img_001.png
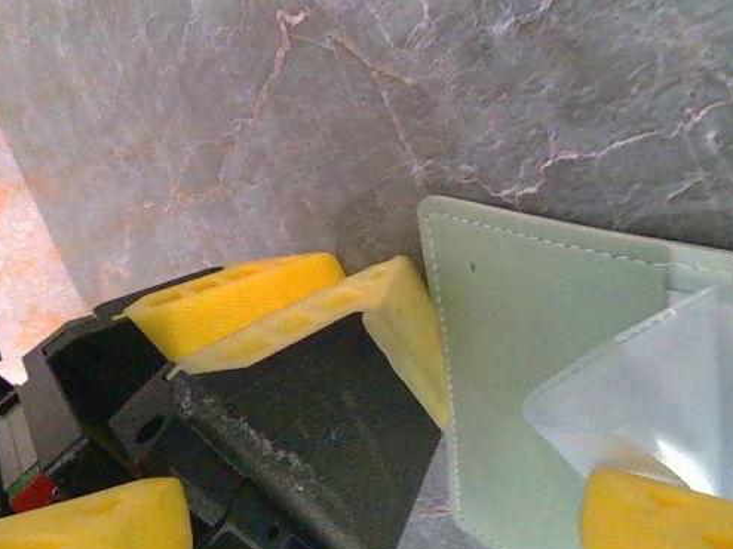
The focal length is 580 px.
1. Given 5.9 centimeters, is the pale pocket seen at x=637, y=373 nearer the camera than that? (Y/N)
N
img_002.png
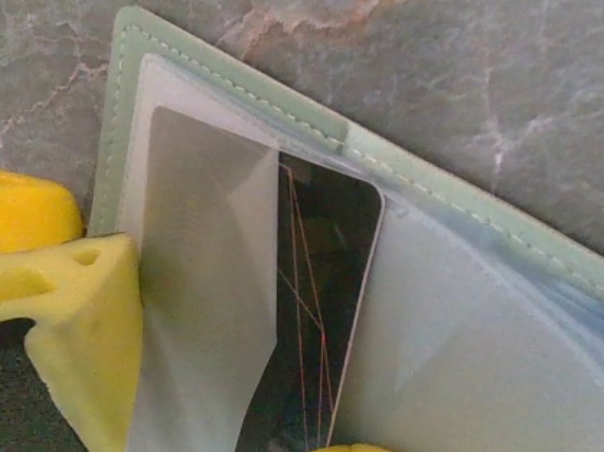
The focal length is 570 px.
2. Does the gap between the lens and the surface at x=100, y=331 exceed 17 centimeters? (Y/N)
N
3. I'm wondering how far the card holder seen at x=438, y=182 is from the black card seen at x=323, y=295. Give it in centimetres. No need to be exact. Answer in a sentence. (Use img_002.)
My estimate is 3 centimeters.
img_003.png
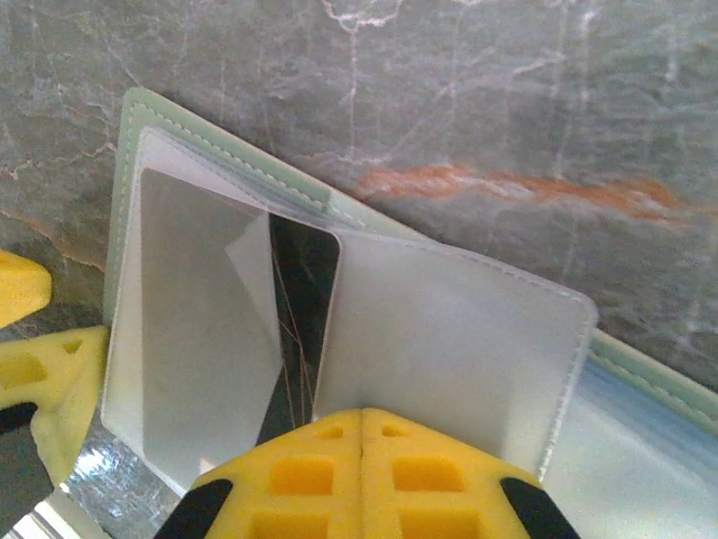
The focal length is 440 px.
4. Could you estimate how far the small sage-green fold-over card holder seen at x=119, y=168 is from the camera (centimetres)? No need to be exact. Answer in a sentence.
The small sage-green fold-over card holder seen at x=119, y=168 sits about 12 centimeters away.
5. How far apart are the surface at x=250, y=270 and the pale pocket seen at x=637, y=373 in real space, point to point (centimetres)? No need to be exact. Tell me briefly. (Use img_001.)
Roughly 11 centimeters.
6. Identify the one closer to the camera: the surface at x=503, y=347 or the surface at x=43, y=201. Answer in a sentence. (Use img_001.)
That would be the surface at x=503, y=347.
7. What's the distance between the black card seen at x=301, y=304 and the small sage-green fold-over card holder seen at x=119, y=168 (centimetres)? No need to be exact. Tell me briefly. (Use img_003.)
Looks like 6 centimeters.
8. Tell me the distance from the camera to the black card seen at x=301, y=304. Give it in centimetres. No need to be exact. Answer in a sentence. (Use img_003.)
The black card seen at x=301, y=304 sits about 10 centimeters away.
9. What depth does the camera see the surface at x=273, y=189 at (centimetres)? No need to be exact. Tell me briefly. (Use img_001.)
Around 19 centimeters.
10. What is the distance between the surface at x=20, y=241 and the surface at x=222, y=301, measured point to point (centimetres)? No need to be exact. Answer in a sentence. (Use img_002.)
I'd say 6 centimeters.
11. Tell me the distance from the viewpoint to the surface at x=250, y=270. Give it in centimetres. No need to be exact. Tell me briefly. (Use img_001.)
17 centimeters or so.
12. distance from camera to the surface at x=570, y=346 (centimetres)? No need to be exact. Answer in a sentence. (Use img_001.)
The depth is 12 centimeters.
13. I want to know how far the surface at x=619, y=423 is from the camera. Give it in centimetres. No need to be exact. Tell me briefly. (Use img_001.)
Around 12 centimeters.
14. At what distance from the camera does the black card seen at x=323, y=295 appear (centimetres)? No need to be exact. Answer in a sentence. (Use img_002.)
Its depth is about 9 centimeters.
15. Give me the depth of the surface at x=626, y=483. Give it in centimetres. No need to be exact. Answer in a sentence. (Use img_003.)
It's roughly 8 centimeters from the lens.
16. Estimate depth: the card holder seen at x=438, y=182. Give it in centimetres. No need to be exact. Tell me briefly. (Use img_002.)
Approximately 8 centimeters.
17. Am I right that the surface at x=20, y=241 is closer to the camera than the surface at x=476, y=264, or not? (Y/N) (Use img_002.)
N
